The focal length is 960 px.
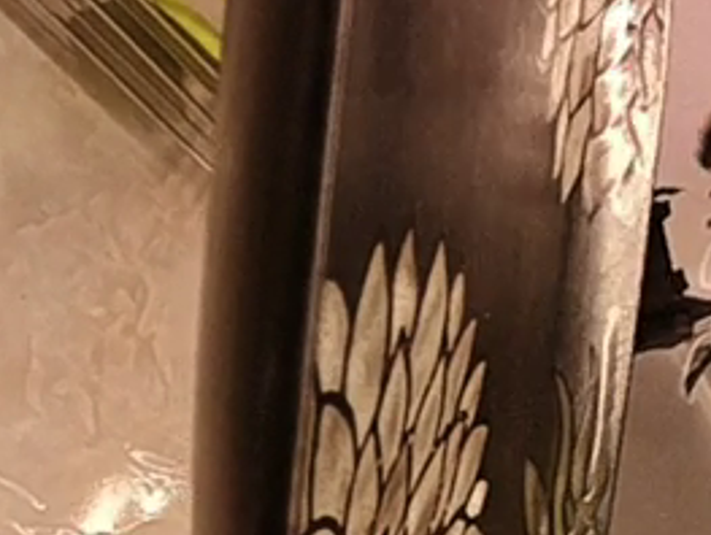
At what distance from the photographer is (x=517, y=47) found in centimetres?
14.7

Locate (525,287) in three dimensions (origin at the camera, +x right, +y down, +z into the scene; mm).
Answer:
(31, 4, 171)

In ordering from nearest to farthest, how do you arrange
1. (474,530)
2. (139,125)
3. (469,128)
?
(469,128) < (474,530) < (139,125)

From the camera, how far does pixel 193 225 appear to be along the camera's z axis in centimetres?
46.8

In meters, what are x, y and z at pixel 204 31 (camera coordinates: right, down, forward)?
(-0.060, -0.096, 0.378)

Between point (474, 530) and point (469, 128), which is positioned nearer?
point (469, 128)

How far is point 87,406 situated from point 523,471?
9.89 inches

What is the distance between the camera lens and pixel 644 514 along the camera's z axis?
0.762 meters

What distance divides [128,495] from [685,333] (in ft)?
1.239

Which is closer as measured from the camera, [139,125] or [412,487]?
[412,487]

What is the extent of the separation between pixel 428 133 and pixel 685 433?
0.830 metres

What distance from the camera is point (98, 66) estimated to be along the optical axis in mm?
450

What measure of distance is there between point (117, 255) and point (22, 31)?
11.7 centimetres

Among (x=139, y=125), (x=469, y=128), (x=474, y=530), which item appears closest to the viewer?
(x=469, y=128)

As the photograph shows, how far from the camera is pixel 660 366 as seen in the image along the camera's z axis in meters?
0.870

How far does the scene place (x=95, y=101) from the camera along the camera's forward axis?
44.4 centimetres

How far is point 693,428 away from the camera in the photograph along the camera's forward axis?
2.939 feet

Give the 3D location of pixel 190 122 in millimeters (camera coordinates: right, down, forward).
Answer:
(-85, -75, 487)

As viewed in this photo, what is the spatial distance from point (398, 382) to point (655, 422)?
2.489ft

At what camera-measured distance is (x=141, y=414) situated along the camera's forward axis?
0.409 metres

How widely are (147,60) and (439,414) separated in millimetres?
377

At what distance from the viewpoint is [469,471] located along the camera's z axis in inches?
6.31
